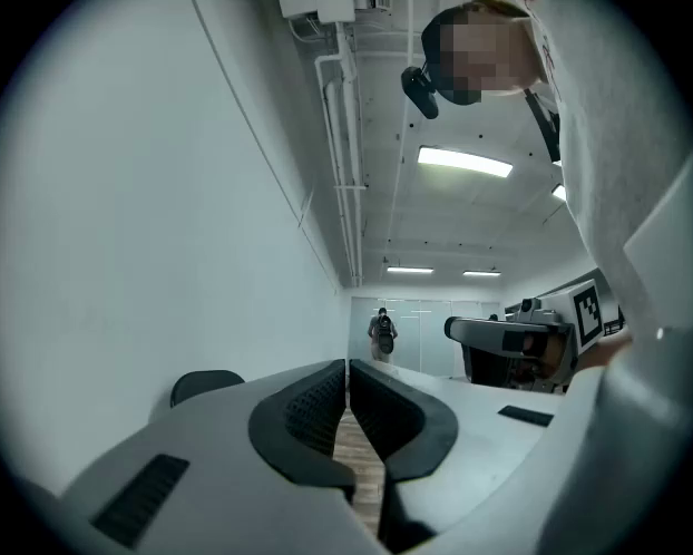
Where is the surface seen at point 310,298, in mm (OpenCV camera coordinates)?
(-458, 261, 2087)

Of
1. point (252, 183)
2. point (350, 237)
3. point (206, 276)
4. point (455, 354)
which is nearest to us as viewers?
point (206, 276)

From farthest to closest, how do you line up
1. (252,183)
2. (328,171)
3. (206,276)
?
(328,171) > (252,183) > (206,276)

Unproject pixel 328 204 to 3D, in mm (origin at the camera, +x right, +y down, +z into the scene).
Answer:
(-296, -1180, 2580)

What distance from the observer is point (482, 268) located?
4.385 metres

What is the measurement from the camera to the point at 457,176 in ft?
7.481

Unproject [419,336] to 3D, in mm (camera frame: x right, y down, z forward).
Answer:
(1979, 1586, 4208)

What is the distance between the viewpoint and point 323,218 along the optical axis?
2445 mm

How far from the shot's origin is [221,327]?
72.4 centimetres

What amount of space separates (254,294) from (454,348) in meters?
4.951

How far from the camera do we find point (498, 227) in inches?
121.33

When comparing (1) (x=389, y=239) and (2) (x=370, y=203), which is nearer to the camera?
(2) (x=370, y=203)

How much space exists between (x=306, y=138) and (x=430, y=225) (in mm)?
3087

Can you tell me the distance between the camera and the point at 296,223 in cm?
161.1

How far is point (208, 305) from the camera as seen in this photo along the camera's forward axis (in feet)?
2.146

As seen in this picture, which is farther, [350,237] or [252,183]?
[350,237]

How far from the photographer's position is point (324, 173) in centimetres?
222.9

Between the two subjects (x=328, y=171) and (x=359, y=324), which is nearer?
(x=328, y=171)

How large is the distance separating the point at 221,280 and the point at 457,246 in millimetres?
4998

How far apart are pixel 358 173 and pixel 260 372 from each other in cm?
206.5

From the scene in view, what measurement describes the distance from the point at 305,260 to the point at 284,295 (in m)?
0.607

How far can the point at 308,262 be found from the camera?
6.479ft

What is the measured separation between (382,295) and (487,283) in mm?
3542
